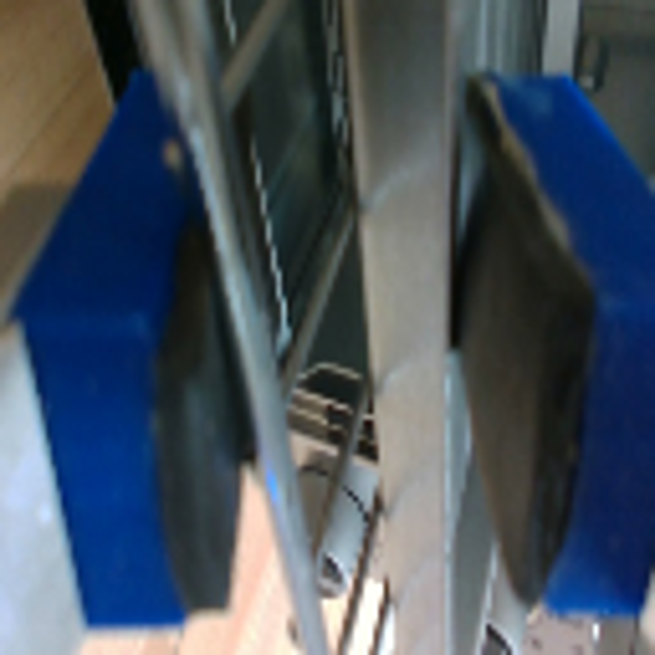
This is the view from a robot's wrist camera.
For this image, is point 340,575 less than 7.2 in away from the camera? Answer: no
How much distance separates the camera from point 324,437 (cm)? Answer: 24.4
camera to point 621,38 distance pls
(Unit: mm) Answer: 313
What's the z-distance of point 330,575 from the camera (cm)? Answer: 24.3
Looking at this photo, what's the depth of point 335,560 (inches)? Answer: 9.4
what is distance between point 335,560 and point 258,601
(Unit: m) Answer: 0.120
